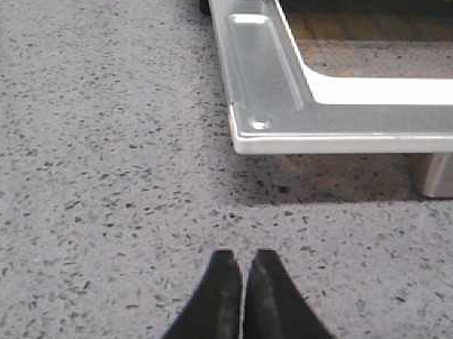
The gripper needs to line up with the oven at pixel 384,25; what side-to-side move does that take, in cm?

right: 8.8

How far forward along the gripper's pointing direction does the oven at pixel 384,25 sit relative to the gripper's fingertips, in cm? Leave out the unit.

24.3

